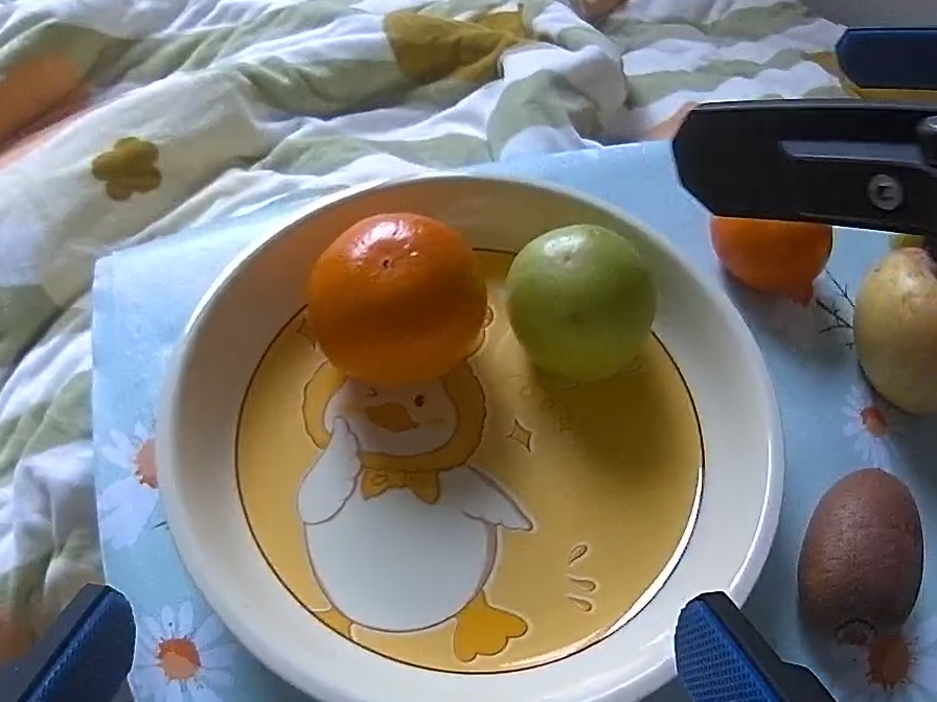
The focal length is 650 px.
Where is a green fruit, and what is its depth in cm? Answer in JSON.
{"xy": [577, 289], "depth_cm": 19.3}
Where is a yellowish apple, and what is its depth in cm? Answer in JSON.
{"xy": [926, 327], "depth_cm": 18.5}
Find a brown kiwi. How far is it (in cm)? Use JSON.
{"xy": [862, 550], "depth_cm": 16.6}
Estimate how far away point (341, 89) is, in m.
0.60
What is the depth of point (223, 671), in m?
0.18
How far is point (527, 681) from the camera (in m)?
0.17
